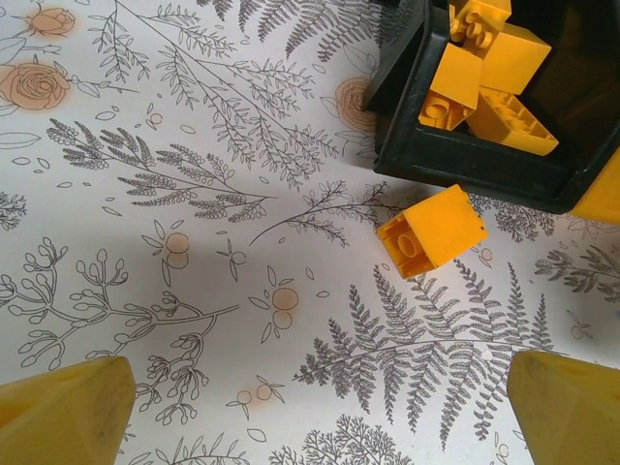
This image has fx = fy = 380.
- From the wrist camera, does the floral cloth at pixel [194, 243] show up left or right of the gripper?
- left
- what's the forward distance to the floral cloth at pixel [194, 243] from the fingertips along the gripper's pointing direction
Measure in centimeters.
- 9.1 cm
